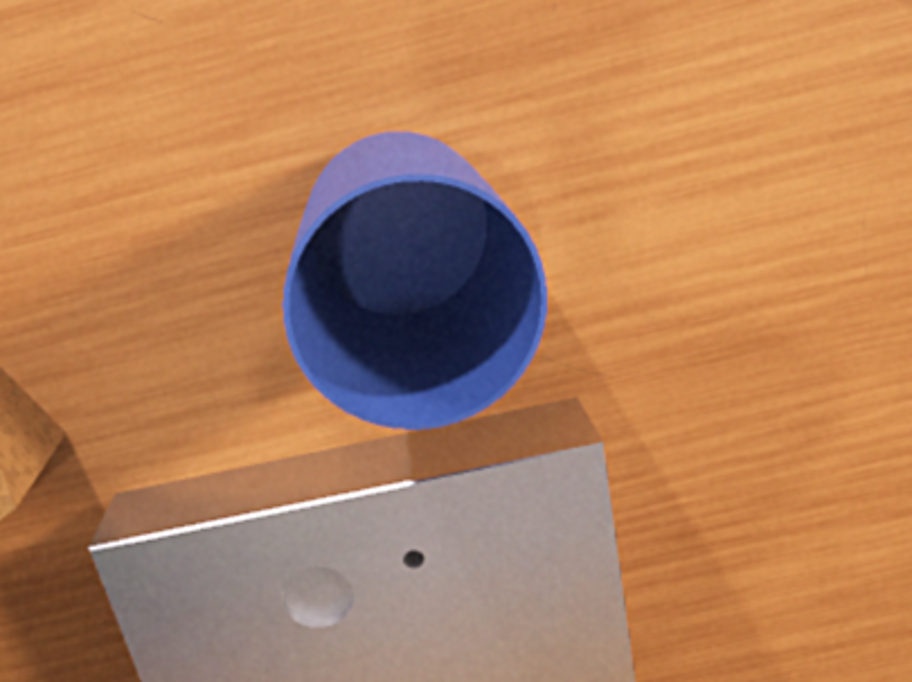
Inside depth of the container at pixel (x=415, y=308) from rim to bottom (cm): 8.5 cm
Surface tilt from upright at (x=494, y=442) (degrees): 0 deg
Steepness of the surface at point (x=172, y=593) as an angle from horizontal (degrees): 0 deg
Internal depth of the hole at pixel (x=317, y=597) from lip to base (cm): 0.4 cm
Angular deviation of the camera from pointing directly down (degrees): 20 deg
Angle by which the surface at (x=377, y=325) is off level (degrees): 88 deg
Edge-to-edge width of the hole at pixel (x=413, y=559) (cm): 0.7 cm
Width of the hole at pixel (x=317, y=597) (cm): 2.3 cm
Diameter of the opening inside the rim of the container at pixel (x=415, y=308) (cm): 5.7 cm
